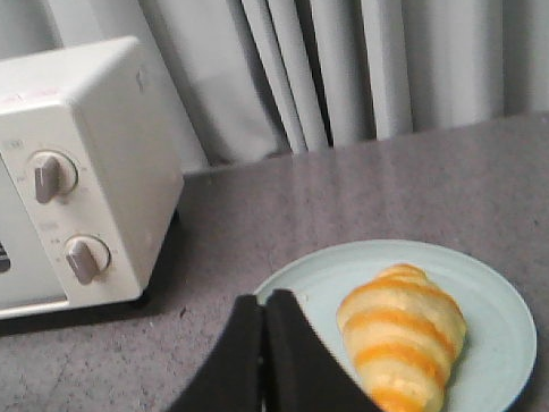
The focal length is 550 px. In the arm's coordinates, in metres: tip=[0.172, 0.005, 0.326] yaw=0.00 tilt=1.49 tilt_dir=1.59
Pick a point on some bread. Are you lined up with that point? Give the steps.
Bread: pixel (403, 328)
Going straight down, the gripper lands: below the picture
Error right in the picture ≈ 0.049 m
Error up in the picture ≈ 0.182 m
Picture right, in the arm's axes = (cos(yaw), sin(yaw)) = (cos(0.00), sin(0.00)) = (1.000, 0.000)
Picture up, in the arm's axes = (-sin(yaw), cos(yaw)) = (0.000, 1.000)
Move = error right × picture right + error up × picture up = 0.049 × (1.000, 0.000) + 0.182 × (0.000, 1.000) = (0.049, 0.182) m
Goal = tip + move = (0.172, 0.005) + (0.049, 0.182) = (0.221, 0.187) m
Length of the move = √(0.049² + 0.182²) = 0.188 m
Lined up (within 0.02 m)? 0.188 ≥ 0.02, so no
